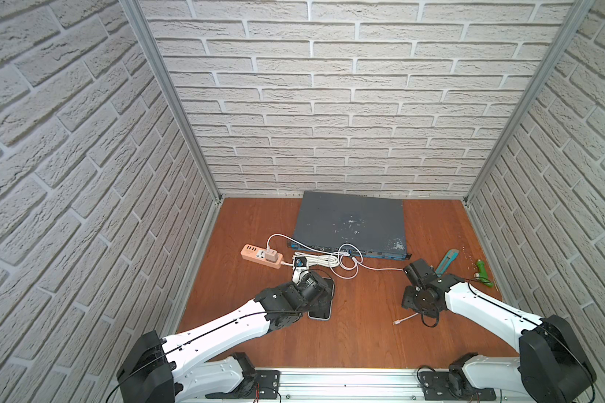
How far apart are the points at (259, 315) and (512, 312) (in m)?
0.484
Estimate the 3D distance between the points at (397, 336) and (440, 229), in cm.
50.1
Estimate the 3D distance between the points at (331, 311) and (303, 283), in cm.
32.7
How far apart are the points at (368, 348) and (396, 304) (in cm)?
17.5
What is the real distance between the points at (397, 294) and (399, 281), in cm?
5.2
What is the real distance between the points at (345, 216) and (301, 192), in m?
0.265
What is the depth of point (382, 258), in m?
1.024
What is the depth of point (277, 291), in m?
0.587
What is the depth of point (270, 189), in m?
1.246
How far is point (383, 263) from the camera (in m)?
1.017
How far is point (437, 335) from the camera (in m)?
0.851
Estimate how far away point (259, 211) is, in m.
1.182
